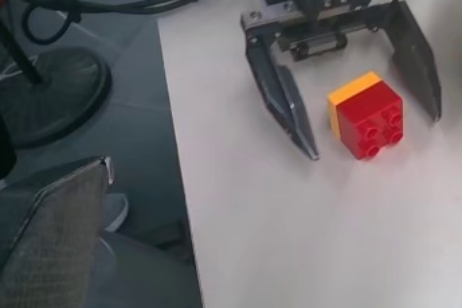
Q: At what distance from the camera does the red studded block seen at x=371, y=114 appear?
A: 27.3 cm
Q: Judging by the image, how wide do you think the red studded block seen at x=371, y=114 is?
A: 3.9 cm
